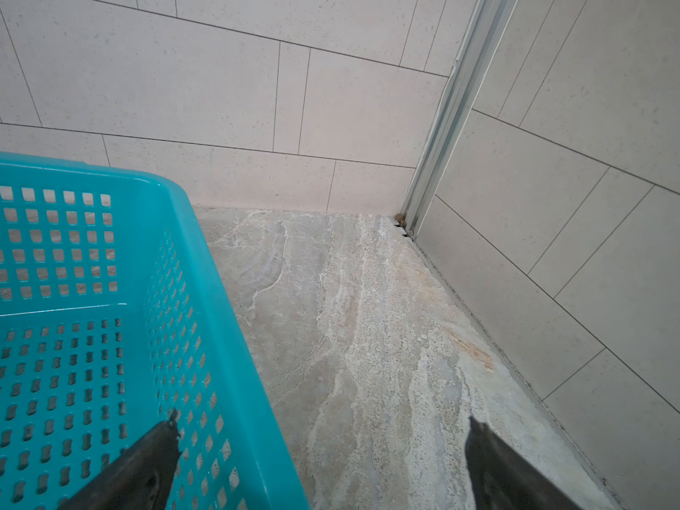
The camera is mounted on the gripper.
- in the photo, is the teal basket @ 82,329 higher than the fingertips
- Yes
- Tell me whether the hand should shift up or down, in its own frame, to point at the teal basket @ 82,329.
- Down
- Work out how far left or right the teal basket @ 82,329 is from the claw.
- 190 mm to the left
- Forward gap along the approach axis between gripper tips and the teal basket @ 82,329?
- Roughly 115 mm
